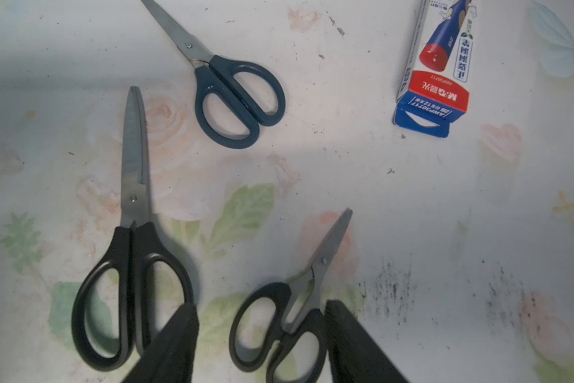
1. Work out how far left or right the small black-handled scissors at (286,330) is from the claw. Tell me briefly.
About 2.0 centimetres right.
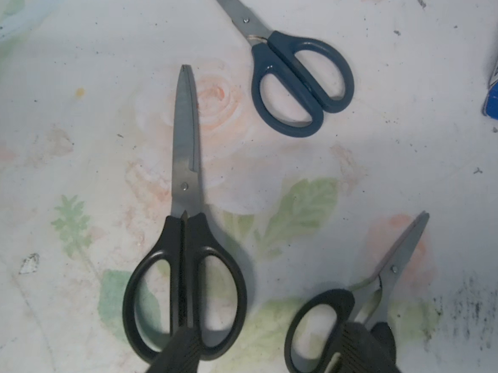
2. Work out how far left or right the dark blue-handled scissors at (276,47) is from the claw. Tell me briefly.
About 1.0 centimetres right.
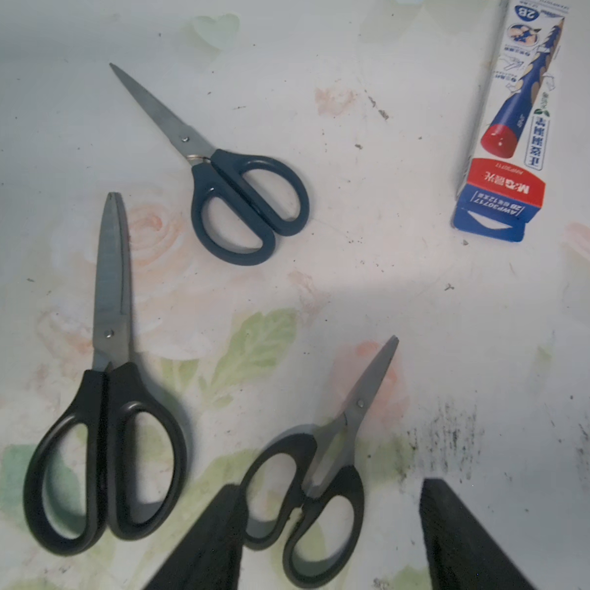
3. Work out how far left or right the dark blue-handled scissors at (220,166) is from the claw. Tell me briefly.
About 6.3 centimetres left.
